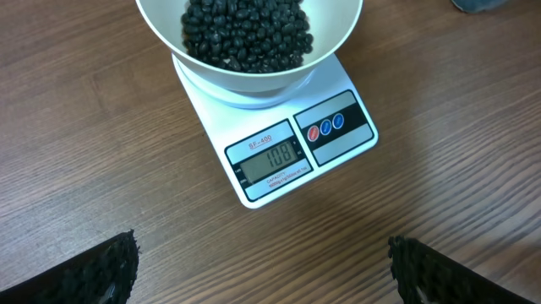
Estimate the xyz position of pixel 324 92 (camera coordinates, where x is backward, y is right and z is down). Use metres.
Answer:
(-0.269, 0.051, -0.059)

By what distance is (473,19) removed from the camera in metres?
0.34

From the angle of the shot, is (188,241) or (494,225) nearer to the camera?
(188,241)

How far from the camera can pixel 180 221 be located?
0.25m

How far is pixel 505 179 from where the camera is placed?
0.975ft

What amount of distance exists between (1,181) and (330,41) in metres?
0.31

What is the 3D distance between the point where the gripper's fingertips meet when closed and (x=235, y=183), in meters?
0.15

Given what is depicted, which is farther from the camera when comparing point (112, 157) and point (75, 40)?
point (75, 40)

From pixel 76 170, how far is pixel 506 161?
44.4 centimetres

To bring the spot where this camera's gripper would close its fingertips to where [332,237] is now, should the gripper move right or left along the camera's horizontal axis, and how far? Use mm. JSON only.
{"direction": "right", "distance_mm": 59}

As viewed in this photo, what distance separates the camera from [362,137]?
0.27m

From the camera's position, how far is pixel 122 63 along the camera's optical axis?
278 millimetres

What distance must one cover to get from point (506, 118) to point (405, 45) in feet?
0.47

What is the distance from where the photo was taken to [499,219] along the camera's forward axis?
28.6 centimetres

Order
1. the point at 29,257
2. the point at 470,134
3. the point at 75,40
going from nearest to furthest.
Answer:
the point at 29,257 → the point at 75,40 → the point at 470,134

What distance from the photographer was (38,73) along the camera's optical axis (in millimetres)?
266

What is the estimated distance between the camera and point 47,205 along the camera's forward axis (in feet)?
0.79

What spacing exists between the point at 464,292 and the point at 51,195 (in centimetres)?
30.2

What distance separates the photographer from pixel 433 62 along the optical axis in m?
0.32

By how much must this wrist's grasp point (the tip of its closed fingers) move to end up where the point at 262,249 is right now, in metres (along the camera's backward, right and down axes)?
(-0.158, -0.008, 0.056)

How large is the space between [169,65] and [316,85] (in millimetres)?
152

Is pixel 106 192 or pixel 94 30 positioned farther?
pixel 94 30

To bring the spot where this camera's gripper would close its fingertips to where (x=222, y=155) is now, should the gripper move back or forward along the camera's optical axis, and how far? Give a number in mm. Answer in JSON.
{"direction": "forward", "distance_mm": 152}

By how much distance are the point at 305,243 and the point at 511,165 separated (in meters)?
0.25

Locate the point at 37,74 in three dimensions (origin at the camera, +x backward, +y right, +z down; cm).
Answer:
(-26.6, -23.0, -7.7)

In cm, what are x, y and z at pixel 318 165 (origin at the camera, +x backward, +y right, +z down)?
(-26.0, 4.4, 1.2)

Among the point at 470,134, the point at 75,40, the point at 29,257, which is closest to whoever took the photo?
the point at 29,257
